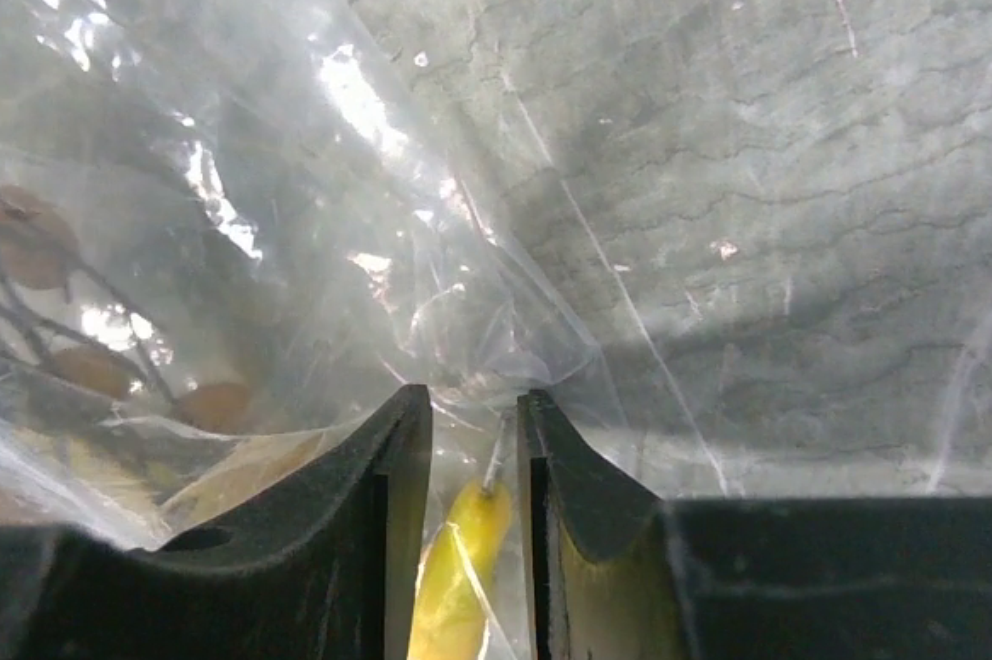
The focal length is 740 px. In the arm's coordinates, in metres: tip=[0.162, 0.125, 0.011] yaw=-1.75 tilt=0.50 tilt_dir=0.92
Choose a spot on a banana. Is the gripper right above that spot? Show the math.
Banana: at (450, 614)
Going straight down, the gripper lands at: (485, 389)
Error right in the image ≈ 0.000 m
Error up in the image ≈ -0.059 m
Image right, in the arm's axes = (cos(yaw), sin(yaw)) = (cos(-1.75), sin(-1.75)) = (-0.178, -0.984)
Image up, in the arm's axes = (-sin(yaw), cos(yaw)) = (0.984, -0.178)
Move = error right × image right + error up × image up = 0.000 × (-0.178, -0.984) + (-0.059) × (0.984, -0.178) = (-0.058, 0.011) m
Goal = tip + move = (0.162, 0.125) + (-0.058, 0.011) = (0.104, 0.136) m
Length of the move = √((-0.058)² + 0.011²) = 0.059 m
Lined up (within 0.02 m)? 0.059 ≥ 0.02, so no
